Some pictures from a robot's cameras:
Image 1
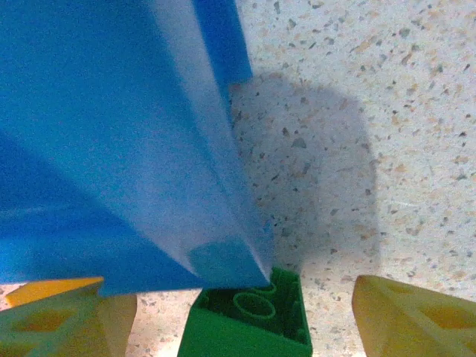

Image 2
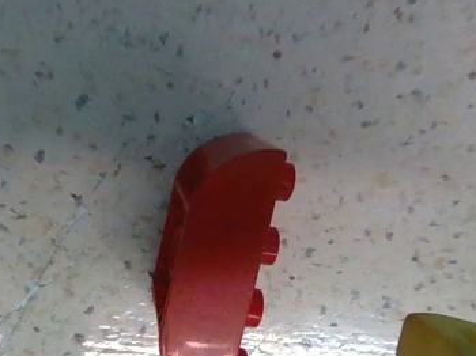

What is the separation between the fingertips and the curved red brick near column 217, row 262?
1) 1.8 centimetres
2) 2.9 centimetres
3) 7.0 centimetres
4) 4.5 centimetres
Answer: 2
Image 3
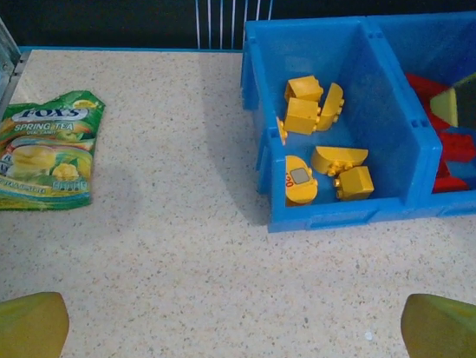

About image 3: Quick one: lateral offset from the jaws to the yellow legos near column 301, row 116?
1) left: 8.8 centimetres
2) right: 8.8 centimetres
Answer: 2
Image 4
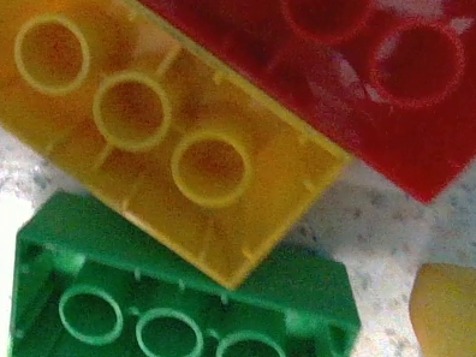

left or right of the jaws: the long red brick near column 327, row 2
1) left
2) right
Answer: 2
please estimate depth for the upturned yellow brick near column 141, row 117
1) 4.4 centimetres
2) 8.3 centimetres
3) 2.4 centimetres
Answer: 2
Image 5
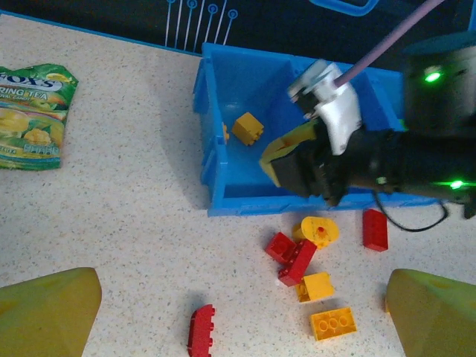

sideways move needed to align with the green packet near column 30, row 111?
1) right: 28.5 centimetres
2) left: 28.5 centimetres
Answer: 2
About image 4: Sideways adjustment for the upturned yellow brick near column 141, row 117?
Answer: Left: 0.8 centimetres
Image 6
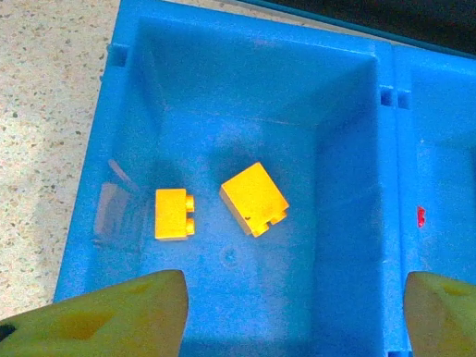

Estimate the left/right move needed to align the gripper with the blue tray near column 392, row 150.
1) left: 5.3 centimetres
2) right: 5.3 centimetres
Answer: 2
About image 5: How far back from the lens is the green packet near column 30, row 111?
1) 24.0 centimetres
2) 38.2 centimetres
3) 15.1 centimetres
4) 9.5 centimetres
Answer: 2
